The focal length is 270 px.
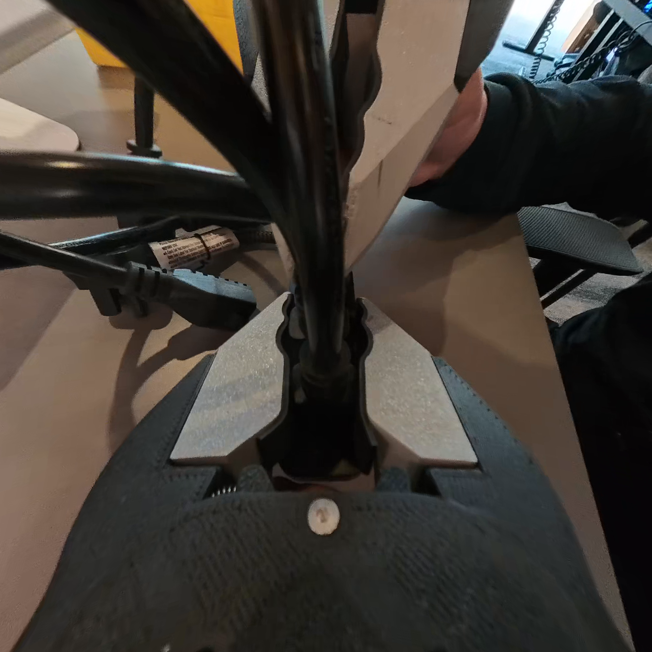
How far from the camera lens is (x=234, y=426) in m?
0.070

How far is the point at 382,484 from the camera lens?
2.27 inches

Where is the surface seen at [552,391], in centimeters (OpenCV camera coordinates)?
(16.1, 4.6, 19.4)

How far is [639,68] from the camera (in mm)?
1539

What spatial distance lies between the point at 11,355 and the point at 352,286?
18.9 centimetres

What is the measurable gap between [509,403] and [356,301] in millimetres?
138

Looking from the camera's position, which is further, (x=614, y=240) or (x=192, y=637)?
(x=614, y=240)

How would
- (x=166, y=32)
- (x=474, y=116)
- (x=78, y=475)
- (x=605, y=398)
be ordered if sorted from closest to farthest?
(x=166, y=32) < (x=78, y=475) < (x=474, y=116) < (x=605, y=398)

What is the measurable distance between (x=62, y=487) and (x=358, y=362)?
15.0 cm

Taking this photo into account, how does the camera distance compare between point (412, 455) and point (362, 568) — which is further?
point (412, 455)

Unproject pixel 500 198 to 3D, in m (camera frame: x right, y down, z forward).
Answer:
(0.157, -0.115, 0.247)

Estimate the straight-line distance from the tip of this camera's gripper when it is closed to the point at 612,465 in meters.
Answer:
0.296

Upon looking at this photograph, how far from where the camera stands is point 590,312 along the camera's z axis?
0.331 meters

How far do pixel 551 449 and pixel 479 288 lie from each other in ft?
0.406

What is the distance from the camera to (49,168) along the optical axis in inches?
1.52

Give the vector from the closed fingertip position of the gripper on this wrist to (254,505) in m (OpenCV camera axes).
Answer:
(-0.013, 0.048, -0.101)

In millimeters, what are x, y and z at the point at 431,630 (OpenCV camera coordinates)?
(15, 43, 38)

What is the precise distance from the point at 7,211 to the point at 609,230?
0.609m

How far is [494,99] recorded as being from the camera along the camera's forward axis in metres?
0.194

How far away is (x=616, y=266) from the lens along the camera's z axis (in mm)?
371

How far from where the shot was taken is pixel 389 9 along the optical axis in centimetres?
8.2

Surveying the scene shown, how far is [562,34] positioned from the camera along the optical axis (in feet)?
9.040

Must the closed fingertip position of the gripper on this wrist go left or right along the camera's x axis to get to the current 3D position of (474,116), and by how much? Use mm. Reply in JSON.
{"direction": "right", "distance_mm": 87}

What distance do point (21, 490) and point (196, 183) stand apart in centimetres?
17.0

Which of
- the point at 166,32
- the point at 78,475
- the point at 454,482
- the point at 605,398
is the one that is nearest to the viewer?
the point at 166,32

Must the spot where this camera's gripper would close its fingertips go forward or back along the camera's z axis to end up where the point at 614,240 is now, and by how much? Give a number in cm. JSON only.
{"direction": "forward", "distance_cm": 24.6}
